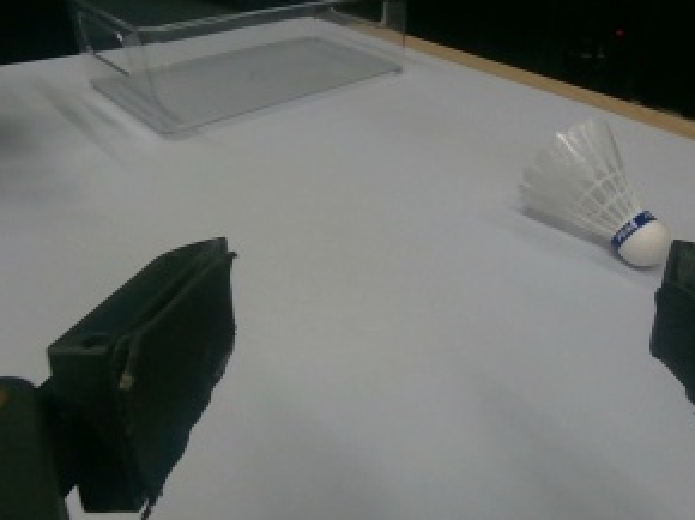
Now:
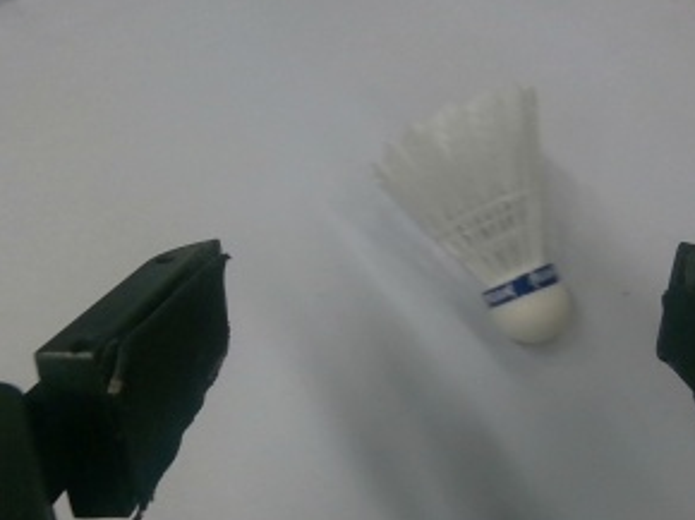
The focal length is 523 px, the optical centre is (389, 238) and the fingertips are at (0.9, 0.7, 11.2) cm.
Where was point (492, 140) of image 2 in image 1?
[590, 146]
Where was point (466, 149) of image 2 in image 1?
[575, 155]
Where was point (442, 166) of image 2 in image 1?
[563, 169]
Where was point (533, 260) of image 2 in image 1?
[635, 210]
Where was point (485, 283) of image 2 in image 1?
[609, 233]
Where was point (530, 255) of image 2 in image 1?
[633, 207]
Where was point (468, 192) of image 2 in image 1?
[584, 180]
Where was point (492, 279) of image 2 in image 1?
[613, 228]
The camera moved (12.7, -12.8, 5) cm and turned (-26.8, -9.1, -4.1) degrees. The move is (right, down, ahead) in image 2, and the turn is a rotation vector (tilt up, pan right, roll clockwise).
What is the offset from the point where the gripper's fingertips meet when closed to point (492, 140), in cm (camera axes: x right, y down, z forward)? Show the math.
In image 1: (590, 146)
Lens distortion: small
Corrected for the turn = (590, 146) rotated by (26.8, 9.1, 4.1) degrees = (775, -153)
Disparity in y = -153 − 140 = -293 px
Pixels from centre = -153 − 238 = -391 px
Depth = (focal length × move down − pixels from centre × move ahead) / disparity = (523 × (-12.8) − (-391) × 5) / (-293) = (-6694.4 − (-1955)) / (-293) = -4739.4 / (-293) = 16.2 cm
Right of the camera = (x − centre x) × depth / focal length = (492 − 389) × 16.2 / 523 = 3.2 cm
Down from the camera = (y − centre y) × depth / focal length = (140 − 238) × 16.2 / 523 = -3.0 cm
Offset = (right, down, depth) − fingertips = (3.2, -3.0, 16.2) − (0.9, 0.7, 11.2) = (2.3, -3.7, 5.0) cm
Would closing now pinch that exact spot? no
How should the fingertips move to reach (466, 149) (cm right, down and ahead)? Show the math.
In image 1: (575, 155)
Lens distortion: small
Corrected for the turn = (575, 155) rotated by (26.8, 9.1, 4.1) degrees = (750, -138)
Disparity in y = -138 − 149 = -287 px
Pixels from centre = -138 − 238 = -376 px
Depth = (focal length × move down − pixels from centre × move ahead) / disparity = (523 × (-12.8) − (-376) × 5) / (-287) = (-6694.4 − (-1880)) / (-287) = -4814.4 / (-287) = 16.8 cm
Right of the camera = (x − centre x) × depth / focal length = (466 − 389) × 16.8 / 523 = 2.5 cm
Down from the camera = (y − centre y) × depth / focal length = (149 − 238) × 16.8 / 523 = -2.9 cm
Offset = (right, down, depth) − fingertips = (2.5, -2.9, 16.8) − (0.9, 0.7, 11.2) = (1.6, -3.6, 5.6) cm
Would closing now pinch that exact spot? no
